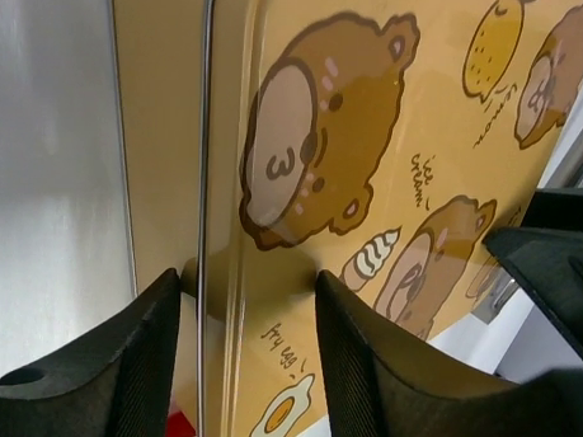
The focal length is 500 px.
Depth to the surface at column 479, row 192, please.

19.8 cm from the camera.

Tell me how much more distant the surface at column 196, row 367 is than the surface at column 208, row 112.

Just about 4.5 cm.

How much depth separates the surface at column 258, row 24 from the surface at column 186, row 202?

Around 3.5 cm, I think.

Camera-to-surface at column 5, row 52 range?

It's about 11.5 cm away.

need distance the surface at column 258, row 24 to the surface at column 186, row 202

~5.1 cm

